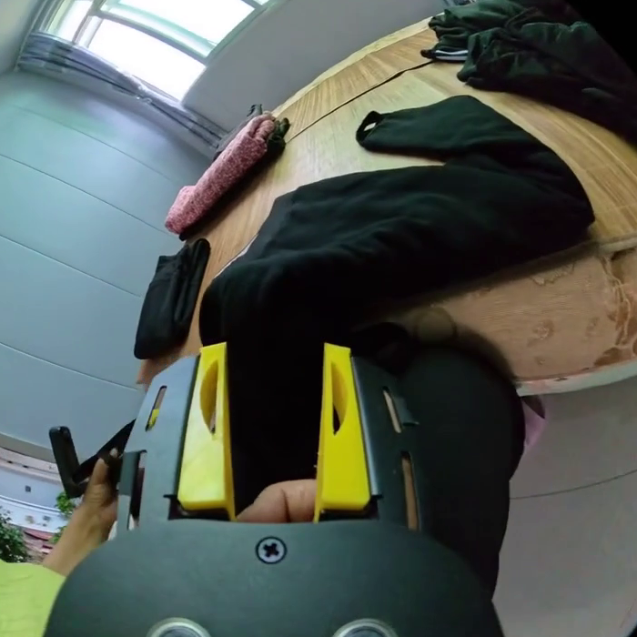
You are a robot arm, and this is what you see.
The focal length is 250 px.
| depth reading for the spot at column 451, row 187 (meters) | 0.25 |
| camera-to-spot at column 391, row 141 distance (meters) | 0.37 |
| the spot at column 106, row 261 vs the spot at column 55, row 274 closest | spot at column 55, row 274 |
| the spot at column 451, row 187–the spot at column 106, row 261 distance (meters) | 1.76 |
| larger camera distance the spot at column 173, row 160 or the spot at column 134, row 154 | spot at column 173, row 160 |
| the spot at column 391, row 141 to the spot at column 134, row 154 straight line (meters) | 2.28 |
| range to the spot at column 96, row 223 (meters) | 1.20 |
